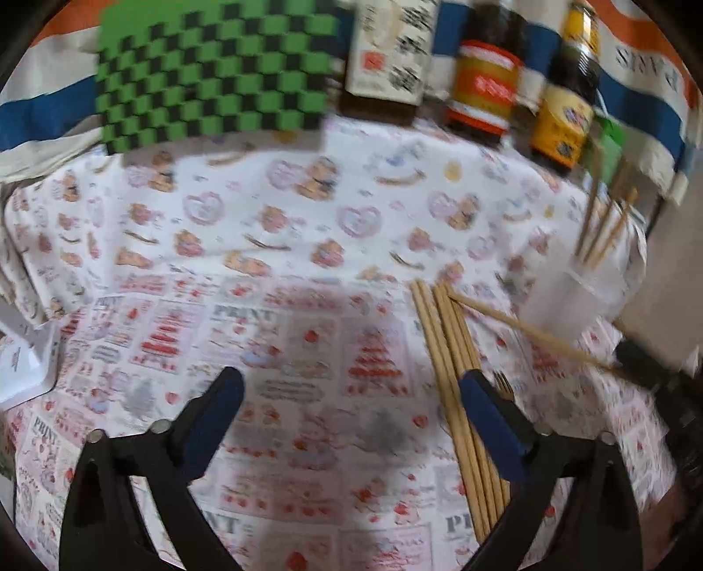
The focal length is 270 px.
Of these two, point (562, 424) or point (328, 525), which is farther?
point (562, 424)

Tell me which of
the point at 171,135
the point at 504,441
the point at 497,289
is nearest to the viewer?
the point at 504,441

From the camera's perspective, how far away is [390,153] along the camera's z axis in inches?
7.14

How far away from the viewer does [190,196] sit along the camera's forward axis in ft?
0.602

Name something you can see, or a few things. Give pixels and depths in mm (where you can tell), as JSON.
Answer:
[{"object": "cup", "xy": [576, 299], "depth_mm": 174}, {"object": "small fork", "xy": [503, 387]}, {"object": "green checkered board", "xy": [215, 75]}]

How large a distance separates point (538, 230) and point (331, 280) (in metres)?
0.233

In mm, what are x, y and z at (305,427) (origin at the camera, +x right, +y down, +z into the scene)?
(-28, 86, 156)

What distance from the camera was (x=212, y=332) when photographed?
0.199 m

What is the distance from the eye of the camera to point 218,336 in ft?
0.646

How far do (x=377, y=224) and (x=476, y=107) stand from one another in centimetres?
14.6

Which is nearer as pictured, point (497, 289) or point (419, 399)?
point (419, 399)

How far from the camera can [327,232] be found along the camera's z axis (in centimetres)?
22.8

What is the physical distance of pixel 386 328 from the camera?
0.740 ft

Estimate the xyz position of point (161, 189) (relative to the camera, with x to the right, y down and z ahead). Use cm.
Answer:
(-15.7, -8.6, 17.4)

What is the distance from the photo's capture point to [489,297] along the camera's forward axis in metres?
0.273

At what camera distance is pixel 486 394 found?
0.290 ft

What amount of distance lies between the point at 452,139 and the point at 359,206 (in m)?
0.098

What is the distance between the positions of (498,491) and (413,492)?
63 mm
